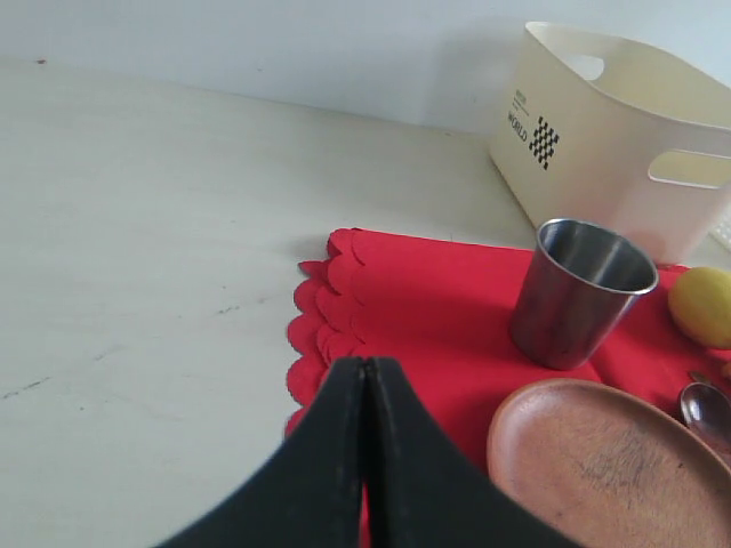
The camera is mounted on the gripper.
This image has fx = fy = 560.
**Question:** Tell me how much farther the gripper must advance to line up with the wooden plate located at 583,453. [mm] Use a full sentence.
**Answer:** Counting only the direction the gripper points, the wooden plate located at 583,453 is ahead of the jaw tips by 151 mm.

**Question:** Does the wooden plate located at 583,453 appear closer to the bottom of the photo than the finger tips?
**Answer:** Yes.

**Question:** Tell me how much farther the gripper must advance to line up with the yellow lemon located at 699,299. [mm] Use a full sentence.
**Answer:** Counting only the direction the gripper points, the yellow lemon located at 699,299 is ahead of the jaw tips by 273 mm.

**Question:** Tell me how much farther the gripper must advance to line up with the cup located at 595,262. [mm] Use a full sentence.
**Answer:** Counting only the direction the gripper points, the cup located at 595,262 is ahead of the jaw tips by 247 mm.

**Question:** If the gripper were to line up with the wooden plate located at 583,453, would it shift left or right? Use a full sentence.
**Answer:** With respect to the fingers, the wooden plate located at 583,453 is located on the right.

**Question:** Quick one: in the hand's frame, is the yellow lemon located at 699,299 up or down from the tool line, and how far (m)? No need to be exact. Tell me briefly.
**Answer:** Go 0.11 m down.

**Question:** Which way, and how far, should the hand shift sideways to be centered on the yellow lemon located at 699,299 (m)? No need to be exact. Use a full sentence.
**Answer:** The TCP must translate sideways to align with the yellow lemon located at 699,299, by 0.24 m to the right.

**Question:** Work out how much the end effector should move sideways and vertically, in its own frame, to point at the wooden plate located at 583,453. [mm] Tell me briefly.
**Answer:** Shift 119 mm to the right and 143 mm down.

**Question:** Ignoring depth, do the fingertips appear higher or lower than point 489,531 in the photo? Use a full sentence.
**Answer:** In the photo, the fingertips appear higher than point 489,531.

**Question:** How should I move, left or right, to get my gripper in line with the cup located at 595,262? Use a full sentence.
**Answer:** For alignment with the cup located at 595,262, the direction of travel is right.

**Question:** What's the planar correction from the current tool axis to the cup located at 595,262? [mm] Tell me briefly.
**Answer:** Move 152 mm to the right and 68 mm down.

